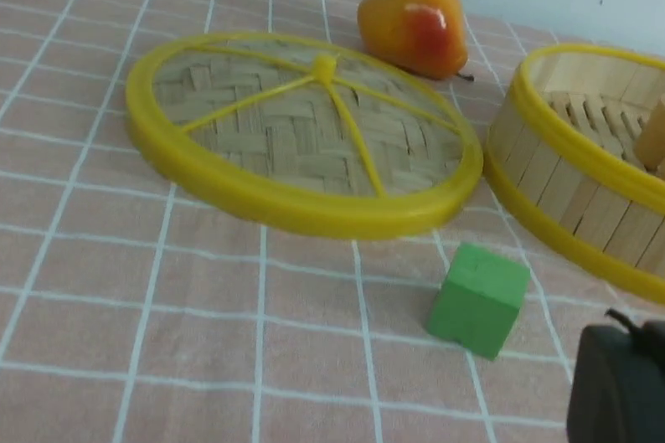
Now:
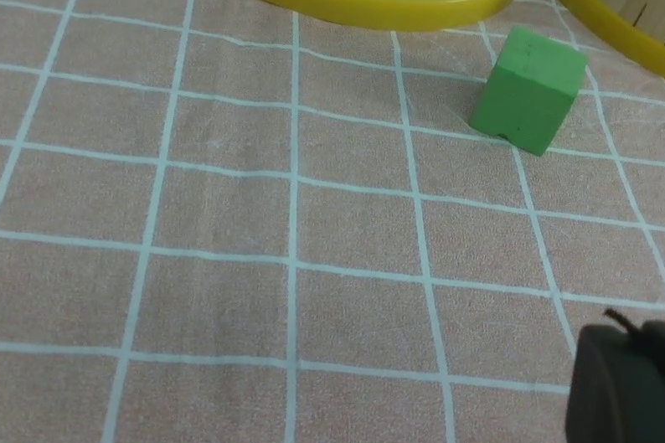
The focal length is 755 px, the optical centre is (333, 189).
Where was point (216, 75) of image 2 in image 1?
[187, 289]
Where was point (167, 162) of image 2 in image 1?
[135, 377]
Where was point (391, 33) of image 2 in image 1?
[352, 242]
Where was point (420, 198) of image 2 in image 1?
[378, 406]
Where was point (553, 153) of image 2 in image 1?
[504, 357]
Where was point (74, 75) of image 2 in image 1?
[53, 294]
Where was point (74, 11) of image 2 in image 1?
[57, 231]
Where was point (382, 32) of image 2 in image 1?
[343, 242]
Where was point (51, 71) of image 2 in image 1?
[31, 290]
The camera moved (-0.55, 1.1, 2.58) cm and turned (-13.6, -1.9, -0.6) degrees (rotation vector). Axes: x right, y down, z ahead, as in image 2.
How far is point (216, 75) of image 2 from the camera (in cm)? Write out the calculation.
Match in image 1: (187, 289)
Lens distortion: small
Without the rotation = (187, 289) rotated by (13.6, 1.9, 0.6) degrees = (213, 107)
Shift in y = 107 − 75 = 32 px
Pixels from centre = 107 − 189 = -82 px
Depth = (focal length × move down − pixels from centre × move ahead) / shift = (755 × 1.1 − (-82) × 2.58) / 32 = (830.5 − (-211.56)) / 32 = 1042.06 / 32 = 32.6 cm
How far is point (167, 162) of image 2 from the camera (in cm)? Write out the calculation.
Match in image 1: (135, 377)
Lens distortion: small
Without the rotation = (135, 377) rotated by (13.6, 1.9, 0.6) degrees = (166, 191)
Shift in y = 191 − 162 = 29 px
Pixels from centre = 191 − 189 = 2 px
Depth = (focal length × move down − pixels from centre × move ahead) / shift = (755 × 1.1 − 2 × 2.58) / 29 = (830.5 − 5.16) / 29 = 825.34 / 29 = 28.5 cm
